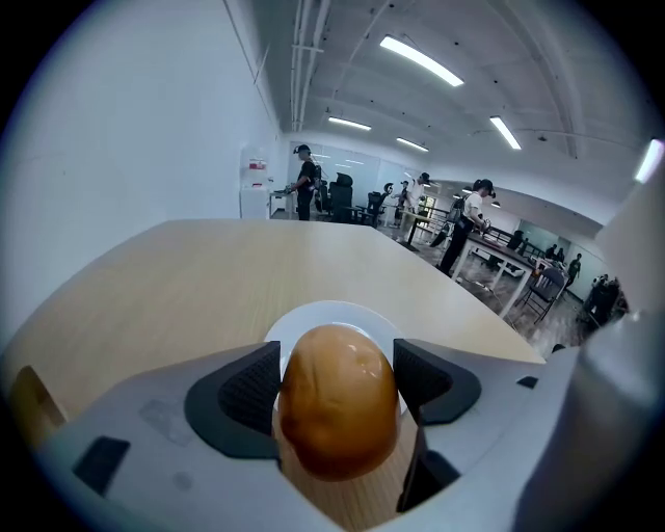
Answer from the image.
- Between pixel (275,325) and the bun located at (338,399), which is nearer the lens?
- It's the bun located at (338,399).
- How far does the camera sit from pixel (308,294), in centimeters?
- 22.5 cm or so.
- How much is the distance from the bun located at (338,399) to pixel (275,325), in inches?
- Close to 4.5 in.
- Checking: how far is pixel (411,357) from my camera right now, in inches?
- I'd say 2.6 in.
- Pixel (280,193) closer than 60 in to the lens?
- Nope.
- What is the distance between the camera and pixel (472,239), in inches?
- Somewhere near 49.5 in.
